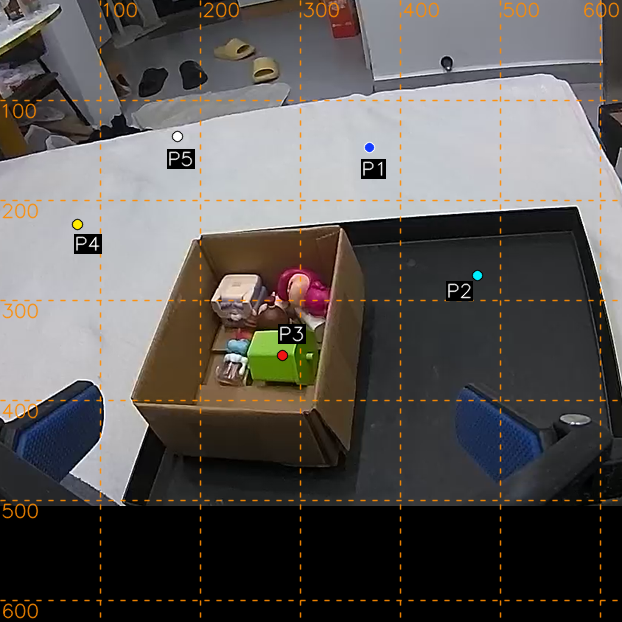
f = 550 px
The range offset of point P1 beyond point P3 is 325 millimetres.
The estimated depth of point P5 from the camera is 977 millimetres.
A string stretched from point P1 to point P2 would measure 313 millimetres.
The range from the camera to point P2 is 563 millimetres.
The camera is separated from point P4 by 827 millimetres.
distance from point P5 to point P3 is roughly 627 millimetres
